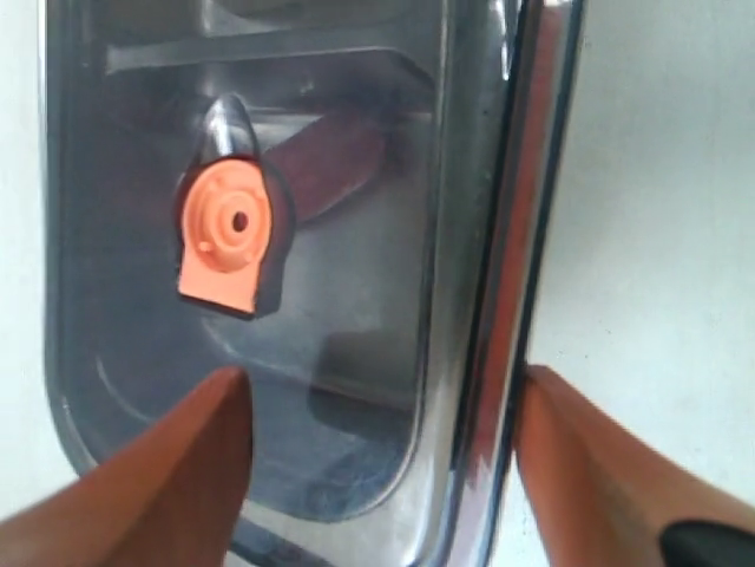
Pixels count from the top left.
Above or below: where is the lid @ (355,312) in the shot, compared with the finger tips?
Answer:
Above.
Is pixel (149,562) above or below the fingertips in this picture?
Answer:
Below.
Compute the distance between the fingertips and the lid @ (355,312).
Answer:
Around 95 mm.
